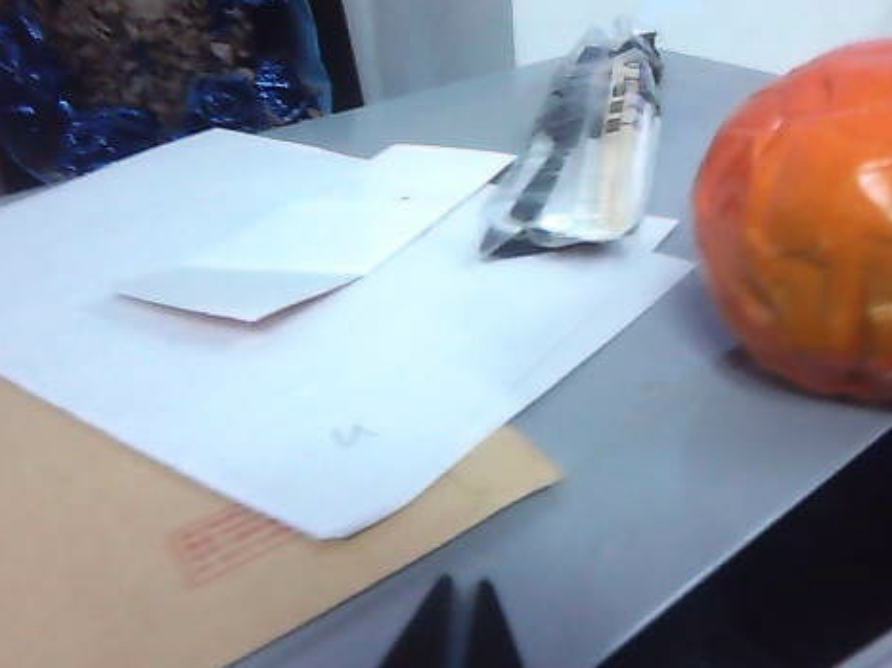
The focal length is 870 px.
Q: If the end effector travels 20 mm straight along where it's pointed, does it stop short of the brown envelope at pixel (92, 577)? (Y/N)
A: Y
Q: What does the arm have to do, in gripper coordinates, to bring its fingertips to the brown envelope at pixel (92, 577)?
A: Left: 71 mm; down: 45 mm; forward: 40 mm
